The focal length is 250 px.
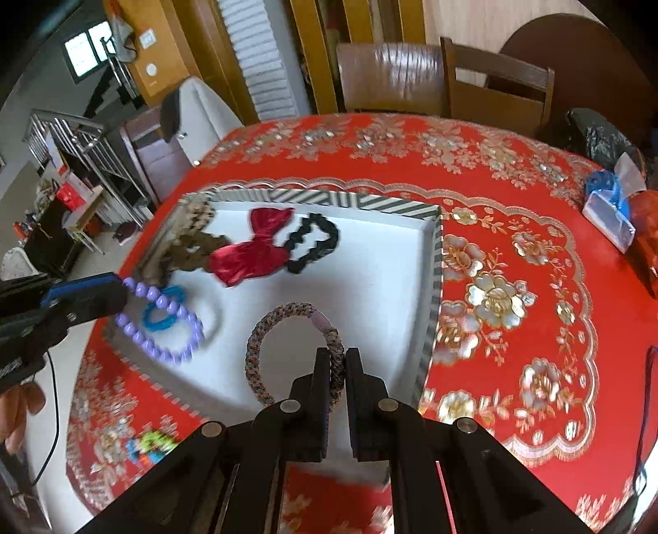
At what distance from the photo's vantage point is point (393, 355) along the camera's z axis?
185 mm

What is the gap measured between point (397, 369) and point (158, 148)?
3.342ft

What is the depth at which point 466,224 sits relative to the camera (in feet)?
0.787

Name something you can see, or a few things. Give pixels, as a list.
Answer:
- braided grey-brown hair band [254, 352]

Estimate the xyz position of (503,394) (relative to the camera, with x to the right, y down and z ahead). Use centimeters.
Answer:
(13.6, 8.1, 15.5)

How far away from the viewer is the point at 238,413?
18.0 centimetres

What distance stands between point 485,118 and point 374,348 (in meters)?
0.810

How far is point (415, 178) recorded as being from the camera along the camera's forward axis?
28.6cm

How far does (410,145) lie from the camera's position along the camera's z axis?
330mm

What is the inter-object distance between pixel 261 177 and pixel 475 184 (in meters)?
0.301

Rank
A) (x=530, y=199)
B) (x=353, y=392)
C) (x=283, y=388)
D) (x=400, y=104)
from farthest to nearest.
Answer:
1. (x=400, y=104)
2. (x=530, y=199)
3. (x=283, y=388)
4. (x=353, y=392)

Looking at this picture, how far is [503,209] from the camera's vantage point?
0.243 metres

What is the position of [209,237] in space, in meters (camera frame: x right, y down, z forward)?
(-0.135, -0.060, 0.251)

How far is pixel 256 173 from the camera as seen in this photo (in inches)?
13.78

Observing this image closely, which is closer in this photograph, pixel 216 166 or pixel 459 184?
pixel 459 184

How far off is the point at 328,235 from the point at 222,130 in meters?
0.695

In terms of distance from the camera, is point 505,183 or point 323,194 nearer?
point 323,194

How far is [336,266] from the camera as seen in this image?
0.234 meters
